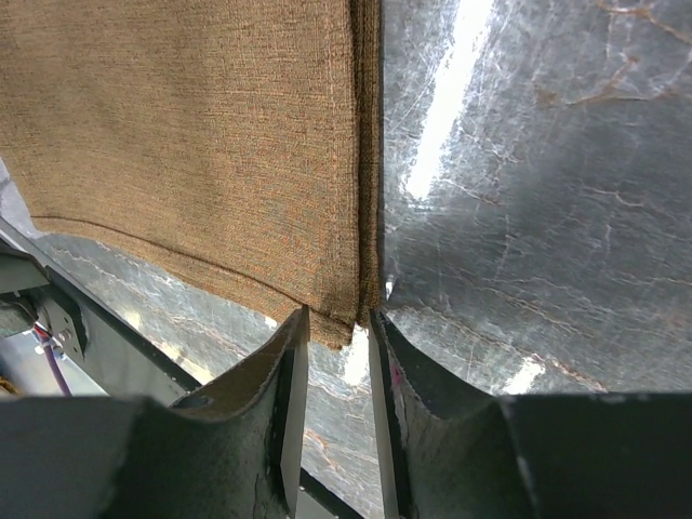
What's the camera depth reading for pixel (42, 52)? Answer: 196 mm
Which is the closer of the two, pixel (216, 183) or pixel (356, 477)? Answer: pixel (216, 183)
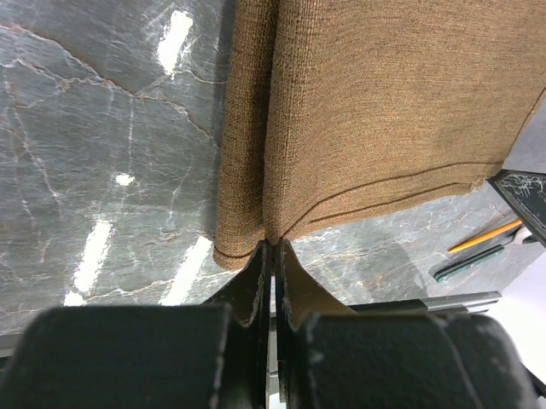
What's the camera depth reading for pixel (53, 225)? Answer: 125 mm
Which is the closer of the two, pixel (86, 55) or pixel (485, 104)? Answer: pixel (86, 55)
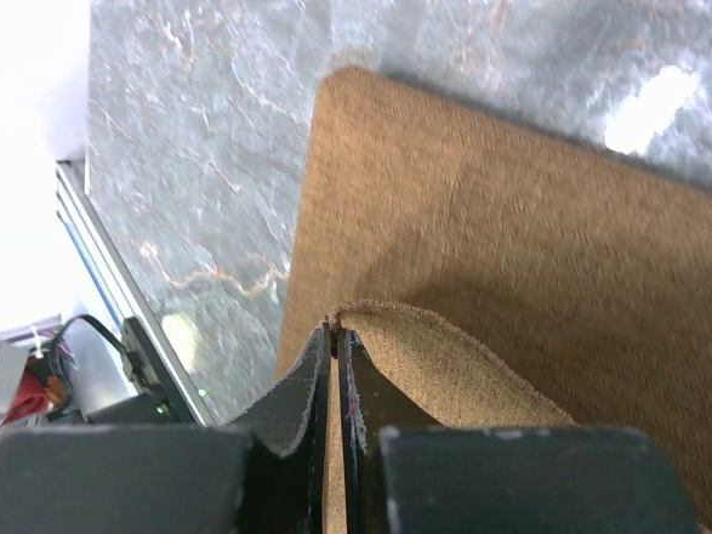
What's the camera depth reading for pixel (524, 166)? Answer: 132 mm
Which is the closer of the two, pixel (295, 255) or pixel (590, 136)? Answer: pixel (590, 136)
